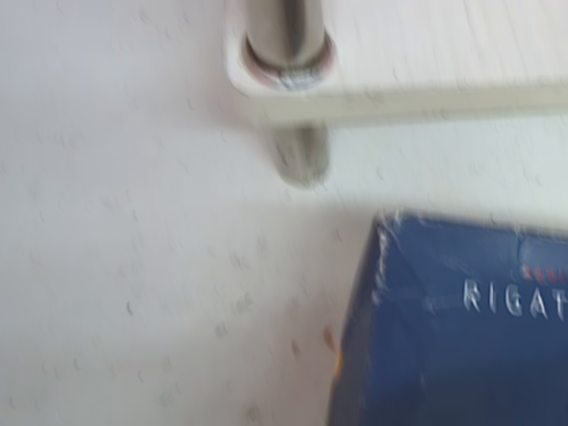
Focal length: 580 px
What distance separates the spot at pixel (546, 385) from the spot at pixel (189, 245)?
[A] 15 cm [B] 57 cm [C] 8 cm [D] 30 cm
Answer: A
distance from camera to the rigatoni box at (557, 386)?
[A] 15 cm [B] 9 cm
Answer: A
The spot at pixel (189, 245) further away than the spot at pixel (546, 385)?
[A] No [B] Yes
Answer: B
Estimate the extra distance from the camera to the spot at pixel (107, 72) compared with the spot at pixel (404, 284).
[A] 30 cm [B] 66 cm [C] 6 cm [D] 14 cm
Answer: D
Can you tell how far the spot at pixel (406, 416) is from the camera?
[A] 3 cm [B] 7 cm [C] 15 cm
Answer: C
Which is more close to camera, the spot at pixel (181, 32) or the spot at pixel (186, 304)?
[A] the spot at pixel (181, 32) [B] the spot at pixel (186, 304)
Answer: B
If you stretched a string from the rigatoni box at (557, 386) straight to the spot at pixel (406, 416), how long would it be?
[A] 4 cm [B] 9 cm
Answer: A
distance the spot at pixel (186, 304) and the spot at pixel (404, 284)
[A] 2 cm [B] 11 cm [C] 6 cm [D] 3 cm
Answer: B
